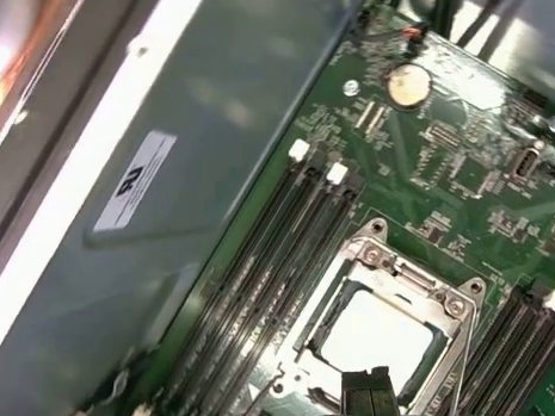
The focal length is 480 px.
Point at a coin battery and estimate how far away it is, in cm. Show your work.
Pixel: (408, 85)
Endpoints: (387, 86), (430, 86)
Apparent span = 430 - 387 = 43 px
True span ≈ 2.0 cm
Distance from the camera = focal length · true span / apparent span = 480 · 2.0 / 43 = 22.3 cm
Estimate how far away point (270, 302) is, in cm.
23.3
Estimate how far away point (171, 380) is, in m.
0.235
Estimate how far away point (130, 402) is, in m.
0.238
